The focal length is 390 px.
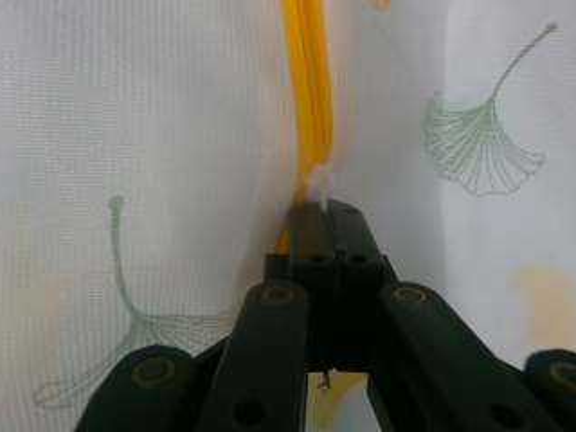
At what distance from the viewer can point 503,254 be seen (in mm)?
165

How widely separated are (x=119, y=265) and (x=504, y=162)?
154mm

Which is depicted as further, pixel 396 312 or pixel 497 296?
pixel 497 296

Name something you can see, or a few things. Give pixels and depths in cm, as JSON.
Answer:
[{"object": "zipper", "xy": [308, 90], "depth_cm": 11.8}]

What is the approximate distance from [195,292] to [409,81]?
11.1 cm

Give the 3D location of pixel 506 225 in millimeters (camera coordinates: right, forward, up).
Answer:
(91, 164, -4)

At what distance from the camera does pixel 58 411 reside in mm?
127

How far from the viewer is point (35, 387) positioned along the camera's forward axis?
125 mm

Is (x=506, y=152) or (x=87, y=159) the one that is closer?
(x=87, y=159)

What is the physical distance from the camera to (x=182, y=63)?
12.8cm

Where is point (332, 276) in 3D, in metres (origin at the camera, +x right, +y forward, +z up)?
(0.009, 0.084, -0.013)

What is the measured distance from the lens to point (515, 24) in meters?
0.153

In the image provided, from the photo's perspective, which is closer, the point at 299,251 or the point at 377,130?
the point at 299,251

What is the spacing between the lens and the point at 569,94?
16.1 cm

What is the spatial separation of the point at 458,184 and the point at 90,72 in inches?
5.53

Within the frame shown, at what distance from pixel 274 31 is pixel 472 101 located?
8.9 cm

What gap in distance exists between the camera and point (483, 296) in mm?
164

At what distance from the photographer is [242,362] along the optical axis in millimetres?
58
